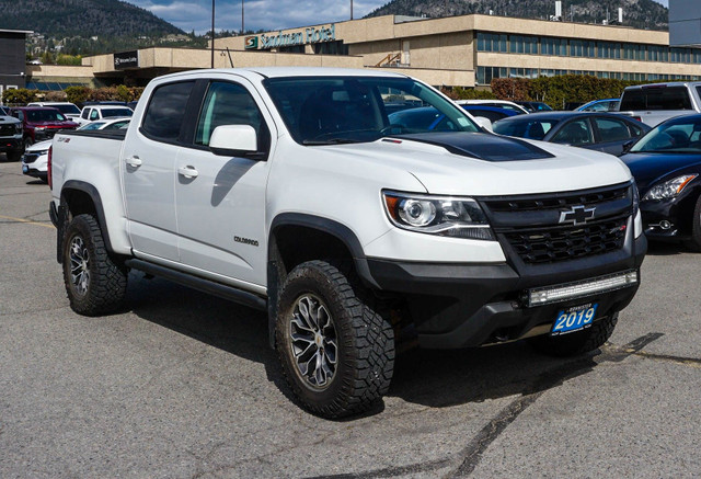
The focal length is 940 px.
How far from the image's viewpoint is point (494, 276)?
4.68 metres

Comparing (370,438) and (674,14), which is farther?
(674,14)

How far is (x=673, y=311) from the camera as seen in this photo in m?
7.56

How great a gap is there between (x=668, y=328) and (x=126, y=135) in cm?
433

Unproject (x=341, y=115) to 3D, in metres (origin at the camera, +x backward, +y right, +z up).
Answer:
(-5.93, -0.06, 0.78)

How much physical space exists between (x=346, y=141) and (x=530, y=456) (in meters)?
2.18

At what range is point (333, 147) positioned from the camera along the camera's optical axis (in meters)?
5.45

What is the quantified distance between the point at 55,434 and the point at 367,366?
1686 millimetres

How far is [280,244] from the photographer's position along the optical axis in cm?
550

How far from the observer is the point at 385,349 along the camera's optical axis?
4.90 meters

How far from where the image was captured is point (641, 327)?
23.1 ft

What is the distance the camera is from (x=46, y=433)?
16.3 ft

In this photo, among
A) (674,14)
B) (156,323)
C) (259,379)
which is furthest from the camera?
(674,14)

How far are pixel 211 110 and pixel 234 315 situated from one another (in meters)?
2.02

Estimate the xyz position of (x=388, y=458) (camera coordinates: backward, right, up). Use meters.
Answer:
(-4.52, 0.18, -1.05)

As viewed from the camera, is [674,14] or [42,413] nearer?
[42,413]

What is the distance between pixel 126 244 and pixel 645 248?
382 centimetres

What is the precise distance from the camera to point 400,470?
437 cm

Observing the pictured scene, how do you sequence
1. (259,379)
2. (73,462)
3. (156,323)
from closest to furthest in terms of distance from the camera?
1. (73,462)
2. (259,379)
3. (156,323)

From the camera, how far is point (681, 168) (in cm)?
1057

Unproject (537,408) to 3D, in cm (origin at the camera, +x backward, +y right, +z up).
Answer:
(-523, 104, -94)

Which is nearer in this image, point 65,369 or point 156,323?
point 65,369

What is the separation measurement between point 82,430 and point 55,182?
3.68 m
